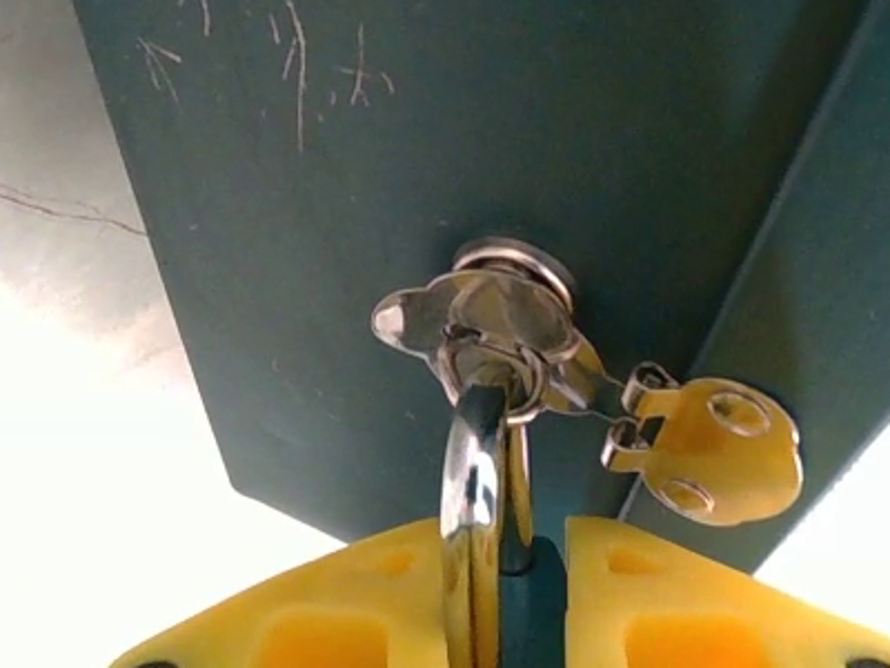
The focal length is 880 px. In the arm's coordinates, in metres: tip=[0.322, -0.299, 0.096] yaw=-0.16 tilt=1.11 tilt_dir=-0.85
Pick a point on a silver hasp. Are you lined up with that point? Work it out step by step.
Silver hasp: pixel (495, 319)
Spot straight below the gripper: (15, 237)
Gap right in the picture: about 0.015 m
Gap up in the picture: about 0.025 m (as if seen from straight overhead; perspective puts the point's pixel below the landing spot)
Picture right, in the arm's axes = (cos(yaw), sin(yaw)) = (cos(-0.16), sin(-0.16)) = (0.987, -0.159)
Picture up, in the arm's axes = (-sin(yaw), cos(yaw)) = (0.159, 0.987)
Move = gap right * picture right + gap up * picture up = 0.015 * (0.987, -0.159) + 0.025 * (0.159, 0.987) = (0.019, 0.022) m
Goal = tip + move = (0.322, -0.299) + (0.019, 0.022) = (0.341, -0.277) m
Distance to move = sqrt(0.019^2 + 0.022^2) = 0.029 m
Lined up (within 0.02 m)? 0.029 >= 0.02, so no
